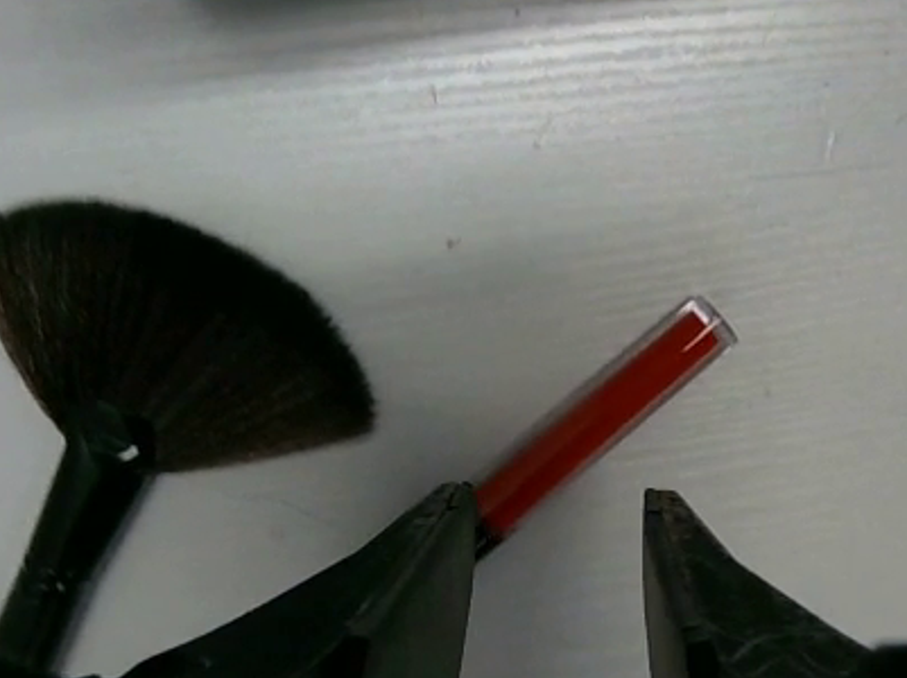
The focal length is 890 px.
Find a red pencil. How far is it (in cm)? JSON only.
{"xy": [605, 412], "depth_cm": 19.1}
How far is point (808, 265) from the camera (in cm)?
19.1
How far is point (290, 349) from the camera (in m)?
0.180
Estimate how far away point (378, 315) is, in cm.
18.4
